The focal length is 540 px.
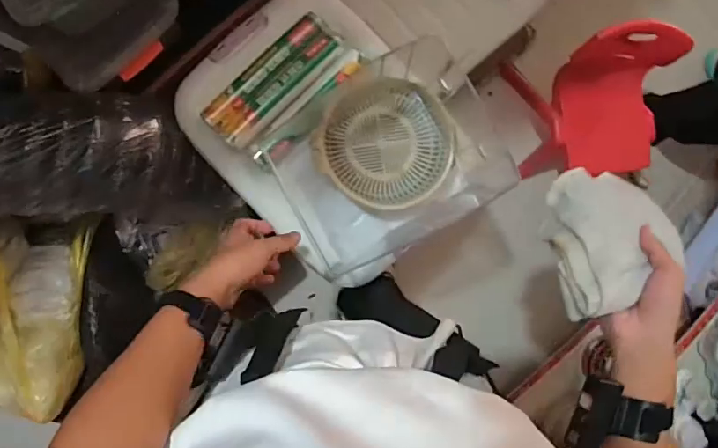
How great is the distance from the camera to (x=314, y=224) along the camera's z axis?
900 millimetres

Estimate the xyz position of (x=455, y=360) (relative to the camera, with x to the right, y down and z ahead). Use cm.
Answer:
(9.1, 12.6, 48.7)

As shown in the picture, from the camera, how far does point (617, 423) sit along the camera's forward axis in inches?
16.22

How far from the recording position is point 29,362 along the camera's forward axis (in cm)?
82.3

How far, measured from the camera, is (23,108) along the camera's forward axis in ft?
2.344

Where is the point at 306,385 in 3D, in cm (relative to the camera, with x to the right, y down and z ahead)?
(-3.6, 11.6, 37.7)

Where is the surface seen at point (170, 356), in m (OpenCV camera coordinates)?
(-0.169, 0.120, 0.457)

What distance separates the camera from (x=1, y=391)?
82.0cm

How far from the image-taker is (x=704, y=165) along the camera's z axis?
1446mm

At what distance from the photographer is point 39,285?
0.856 meters

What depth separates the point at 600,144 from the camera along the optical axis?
4.143ft

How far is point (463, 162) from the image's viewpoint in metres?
0.852

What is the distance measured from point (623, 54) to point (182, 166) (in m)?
0.948
